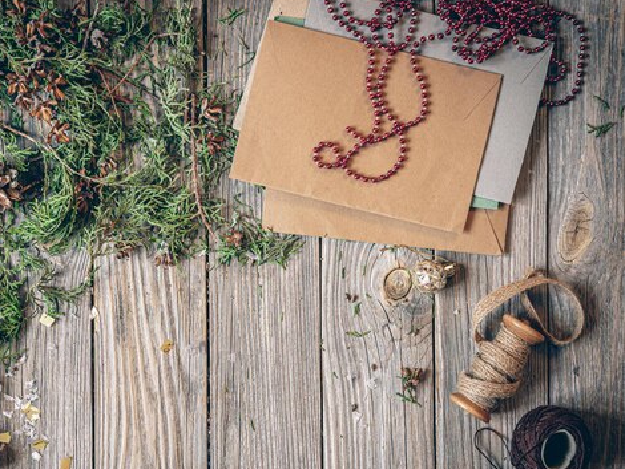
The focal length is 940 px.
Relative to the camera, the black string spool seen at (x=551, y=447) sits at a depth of 65.4cm.
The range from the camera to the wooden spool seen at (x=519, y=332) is 63.7cm.
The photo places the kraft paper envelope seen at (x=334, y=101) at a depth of 65.0cm.
